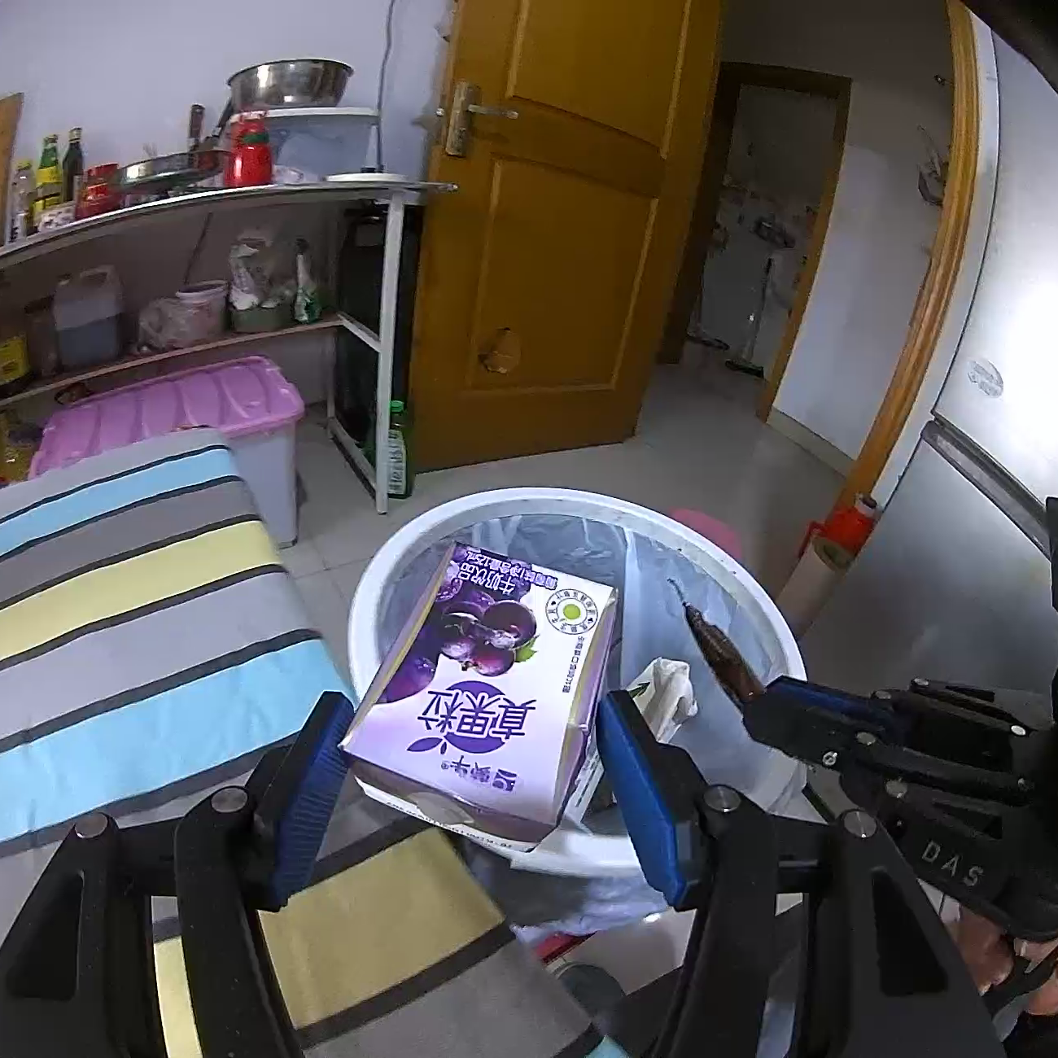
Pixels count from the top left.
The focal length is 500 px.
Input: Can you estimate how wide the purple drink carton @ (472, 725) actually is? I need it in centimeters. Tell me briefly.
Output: The purple drink carton @ (472, 725) measures 5.1 centimeters across.
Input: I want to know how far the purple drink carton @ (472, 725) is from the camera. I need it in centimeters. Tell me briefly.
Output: The purple drink carton @ (472, 725) appears at a camera distance of 10.9 centimeters.
